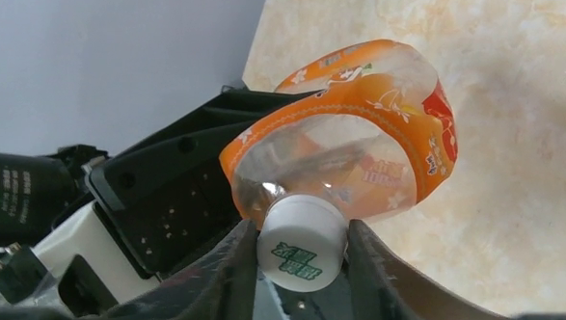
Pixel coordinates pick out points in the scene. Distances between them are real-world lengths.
The Euclidean distance from the point at (473,231) to the point at (409,135) measures 165 millimeters.
Between the point at (524,279) and the point at (469,113), the one that comes first in depth is the point at (524,279).
In this image, the depth of the point at (473,231) is roughly 294 millimeters.
Checking the point at (388,54) against the point at (414,296), the farther from the camera turns out to be the point at (388,54).
From where the picture was taken, the point at (409,135) is about 170 millimeters away.
The real-world distance between the point at (469,113) and the point at (388,54) is approximately 130 millimeters.
Measured from the camera, the point at (486,102) is 294 millimeters away.
